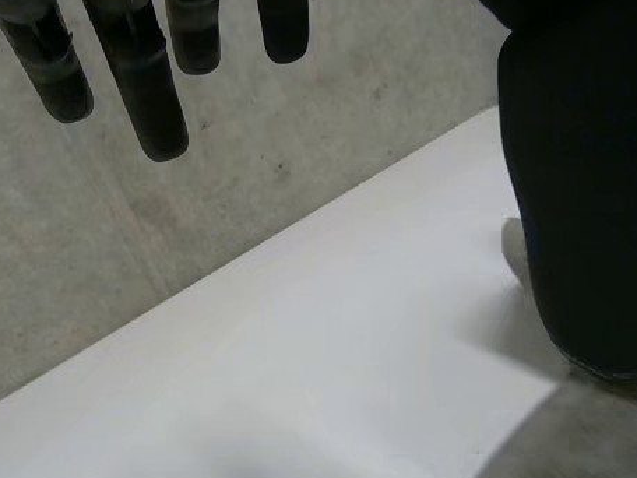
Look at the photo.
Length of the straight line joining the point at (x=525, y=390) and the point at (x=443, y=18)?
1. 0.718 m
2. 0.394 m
1
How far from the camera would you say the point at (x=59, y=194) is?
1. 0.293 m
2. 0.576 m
2
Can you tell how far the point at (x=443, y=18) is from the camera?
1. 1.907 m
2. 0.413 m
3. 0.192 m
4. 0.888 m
4
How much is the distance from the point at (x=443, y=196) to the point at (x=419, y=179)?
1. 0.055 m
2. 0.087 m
2
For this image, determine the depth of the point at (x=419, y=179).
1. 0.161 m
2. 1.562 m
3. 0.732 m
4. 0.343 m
3
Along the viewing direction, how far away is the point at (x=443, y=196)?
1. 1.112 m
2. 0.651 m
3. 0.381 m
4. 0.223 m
2
